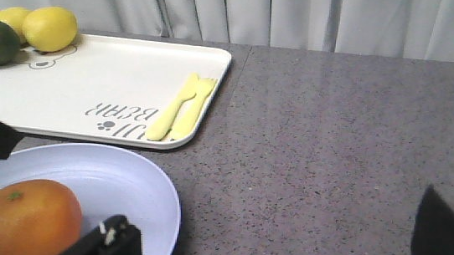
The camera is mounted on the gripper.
(1) Give me the side offset to the plate at (112, 180), measured from the fingertips.
Solution: left: 15.2 centimeters
(2) how much further does the gripper need to advance to be level with the plate at (112, 180)
Solution: approximately 25.7 centimeters
